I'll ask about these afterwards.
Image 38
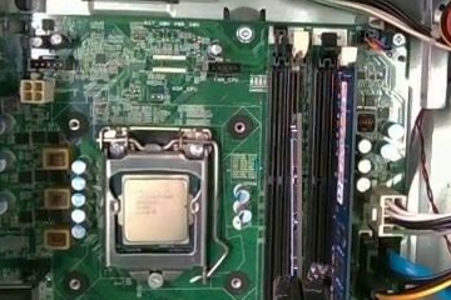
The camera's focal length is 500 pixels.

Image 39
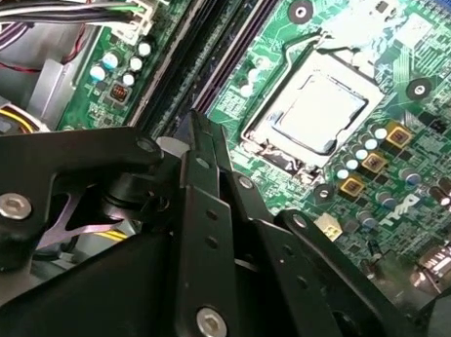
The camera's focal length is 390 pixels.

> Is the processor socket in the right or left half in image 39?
Right.
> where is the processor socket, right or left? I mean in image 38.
Left.
